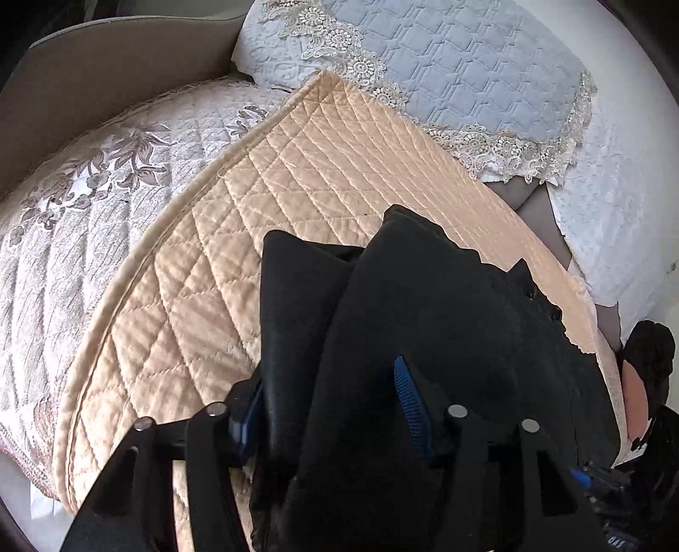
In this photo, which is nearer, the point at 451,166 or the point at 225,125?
the point at 225,125

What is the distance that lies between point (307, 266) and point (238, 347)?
0.057 meters

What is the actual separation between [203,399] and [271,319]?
0.152ft

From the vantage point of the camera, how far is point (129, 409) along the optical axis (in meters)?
0.067

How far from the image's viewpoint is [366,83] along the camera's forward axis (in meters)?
0.323

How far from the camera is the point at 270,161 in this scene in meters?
0.182

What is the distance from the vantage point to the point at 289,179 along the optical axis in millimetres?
179

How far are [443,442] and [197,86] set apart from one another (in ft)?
1.485

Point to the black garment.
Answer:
[446, 322]

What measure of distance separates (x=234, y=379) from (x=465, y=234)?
291mm

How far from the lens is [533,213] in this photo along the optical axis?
1.533ft

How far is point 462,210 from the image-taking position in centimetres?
32.3

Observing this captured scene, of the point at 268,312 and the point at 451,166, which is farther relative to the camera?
the point at 451,166

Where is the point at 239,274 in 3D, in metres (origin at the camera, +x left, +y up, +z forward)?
(0.046, 0.007, 0.119)

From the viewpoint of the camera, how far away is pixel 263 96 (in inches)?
11.24

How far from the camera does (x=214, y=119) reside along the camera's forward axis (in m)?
0.201

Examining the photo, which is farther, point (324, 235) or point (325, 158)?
point (325, 158)

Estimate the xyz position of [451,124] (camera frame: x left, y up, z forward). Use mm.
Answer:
(-198, 284, 348)
